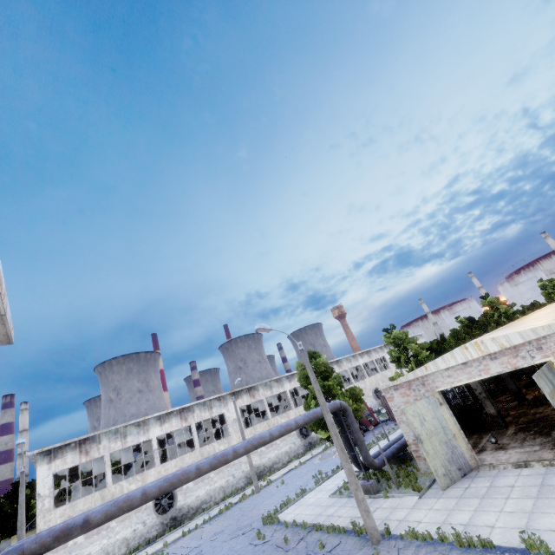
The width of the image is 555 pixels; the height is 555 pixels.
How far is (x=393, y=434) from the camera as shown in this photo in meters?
28.5

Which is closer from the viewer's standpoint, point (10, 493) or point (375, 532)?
point (375, 532)

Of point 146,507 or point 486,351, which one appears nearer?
point 486,351

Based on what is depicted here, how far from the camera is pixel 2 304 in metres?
7.26

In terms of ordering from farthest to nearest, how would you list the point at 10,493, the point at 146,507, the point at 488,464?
1. the point at 10,493
2. the point at 146,507
3. the point at 488,464

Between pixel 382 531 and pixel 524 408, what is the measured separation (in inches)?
640

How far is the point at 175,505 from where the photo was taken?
25.8m

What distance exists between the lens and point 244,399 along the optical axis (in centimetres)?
3538

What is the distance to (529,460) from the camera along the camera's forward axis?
13.2 metres

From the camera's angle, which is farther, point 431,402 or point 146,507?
point 146,507

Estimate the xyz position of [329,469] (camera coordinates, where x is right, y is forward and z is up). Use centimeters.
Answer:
(471, 2491, -1724)

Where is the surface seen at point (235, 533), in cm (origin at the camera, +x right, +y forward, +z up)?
(-285, 1881, -1737)

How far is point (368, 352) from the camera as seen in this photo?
176 ft

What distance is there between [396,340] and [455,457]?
1725cm

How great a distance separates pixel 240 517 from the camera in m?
21.7

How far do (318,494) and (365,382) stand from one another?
3173 centimetres

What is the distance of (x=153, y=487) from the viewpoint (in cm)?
1113

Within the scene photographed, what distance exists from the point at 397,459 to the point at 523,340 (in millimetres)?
12336

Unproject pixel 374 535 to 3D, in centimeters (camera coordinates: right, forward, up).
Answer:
(408, 1170, -1088)

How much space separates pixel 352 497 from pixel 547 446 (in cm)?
1077

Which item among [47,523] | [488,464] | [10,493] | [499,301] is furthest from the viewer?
[499,301]

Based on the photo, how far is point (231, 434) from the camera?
32281 millimetres

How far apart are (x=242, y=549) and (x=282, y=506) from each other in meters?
4.40
